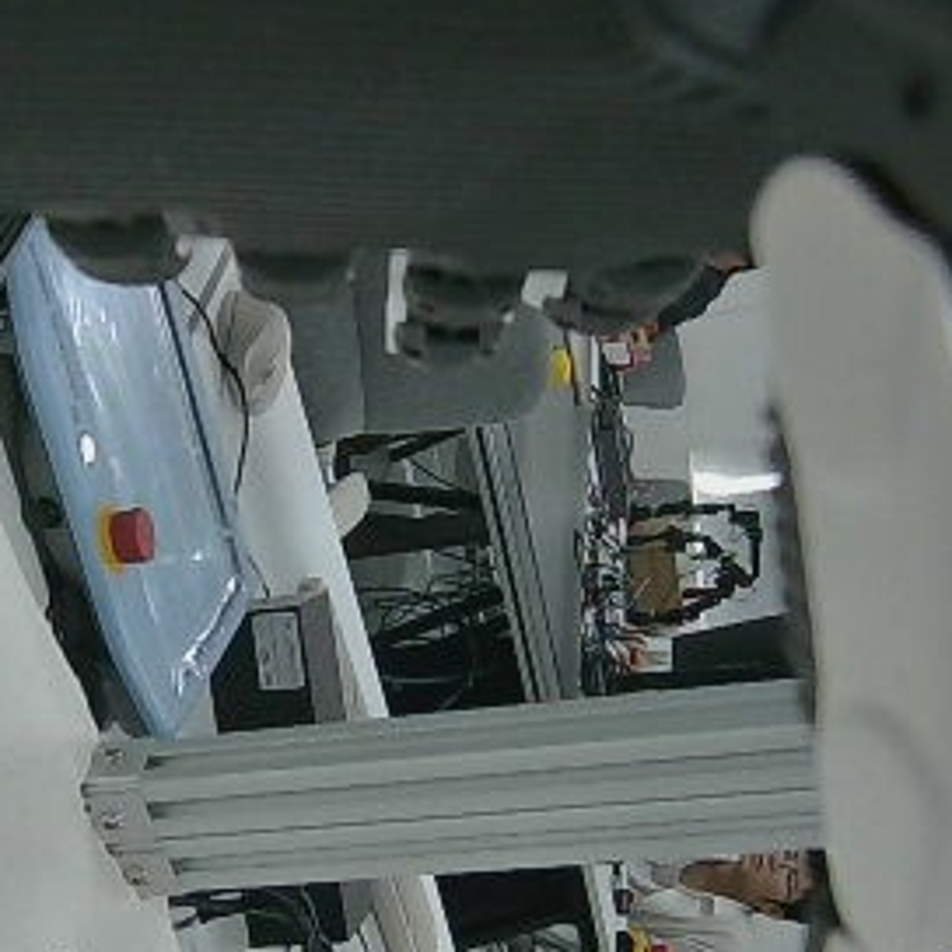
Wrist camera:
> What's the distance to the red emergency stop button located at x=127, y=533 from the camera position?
The range from the camera to the red emergency stop button located at x=127, y=533 is 77.5 centimeters.
